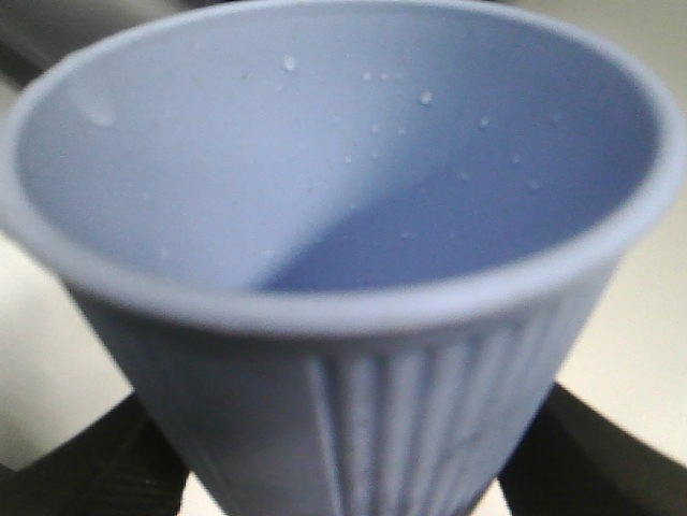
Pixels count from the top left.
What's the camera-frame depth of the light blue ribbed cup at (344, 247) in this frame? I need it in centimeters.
approximately 12.5 cm
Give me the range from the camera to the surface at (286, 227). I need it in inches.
approximately 4.6 in
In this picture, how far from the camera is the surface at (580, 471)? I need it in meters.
approximately 0.074 m
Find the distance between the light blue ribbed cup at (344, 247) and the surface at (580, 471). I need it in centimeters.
approximately 6.8 cm
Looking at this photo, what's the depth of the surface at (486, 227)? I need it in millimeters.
approximately 101 mm
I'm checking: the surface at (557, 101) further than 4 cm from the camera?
yes
